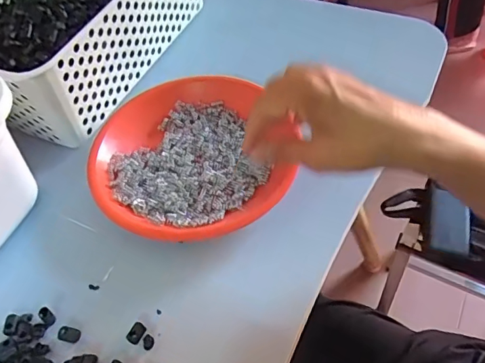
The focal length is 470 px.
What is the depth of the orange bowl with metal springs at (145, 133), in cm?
44.7
